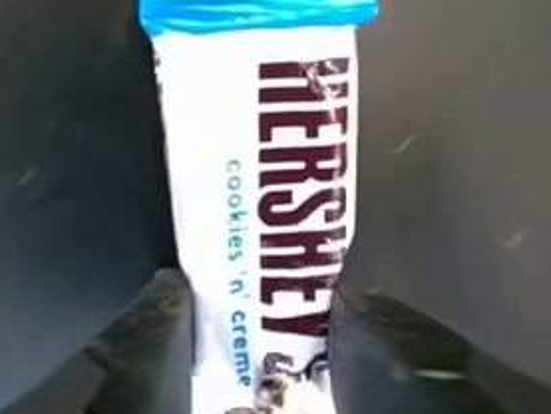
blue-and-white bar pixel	(263,194)
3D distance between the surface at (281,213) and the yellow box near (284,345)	not in view
